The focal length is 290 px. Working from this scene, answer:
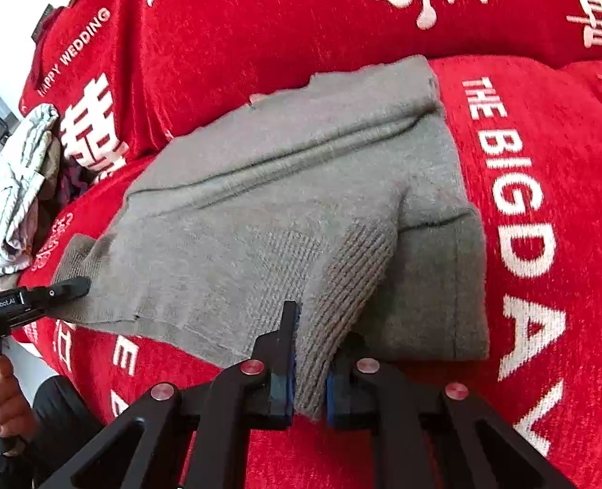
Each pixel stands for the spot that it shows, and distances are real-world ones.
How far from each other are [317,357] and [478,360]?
2.91 inches

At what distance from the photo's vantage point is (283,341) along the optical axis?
94mm

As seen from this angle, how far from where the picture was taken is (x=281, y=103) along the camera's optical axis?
0.375 m

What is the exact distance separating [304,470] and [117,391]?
0.184 metres

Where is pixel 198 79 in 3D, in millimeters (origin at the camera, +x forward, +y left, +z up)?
(442, 186, 295)

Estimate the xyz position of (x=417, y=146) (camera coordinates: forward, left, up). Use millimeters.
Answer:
(177, -78, 65)

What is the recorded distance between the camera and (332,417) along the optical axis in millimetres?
69

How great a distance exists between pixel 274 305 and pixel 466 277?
9.2 centimetres

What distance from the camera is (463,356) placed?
0.097 m

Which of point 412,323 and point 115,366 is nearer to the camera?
point 412,323

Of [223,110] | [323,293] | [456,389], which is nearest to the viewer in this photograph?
[456,389]

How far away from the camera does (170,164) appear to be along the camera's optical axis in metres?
0.360

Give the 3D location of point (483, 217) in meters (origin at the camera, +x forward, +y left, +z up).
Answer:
(0.136, -0.099, 0.014)

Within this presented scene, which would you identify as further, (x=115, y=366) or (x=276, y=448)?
(x=115, y=366)

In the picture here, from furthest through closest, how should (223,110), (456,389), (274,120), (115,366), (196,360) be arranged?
1. (223,110)
2. (274,120)
3. (115,366)
4. (196,360)
5. (456,389)

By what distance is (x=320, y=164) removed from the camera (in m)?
0.215

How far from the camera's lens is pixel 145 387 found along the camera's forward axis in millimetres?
180

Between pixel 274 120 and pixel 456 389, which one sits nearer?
pixel 456 389

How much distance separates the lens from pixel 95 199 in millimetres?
560

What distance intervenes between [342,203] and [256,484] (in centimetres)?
16.9

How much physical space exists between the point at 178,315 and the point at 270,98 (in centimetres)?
36.1

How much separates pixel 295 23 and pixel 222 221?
0.324 metres

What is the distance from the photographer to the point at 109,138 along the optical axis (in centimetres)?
60.4
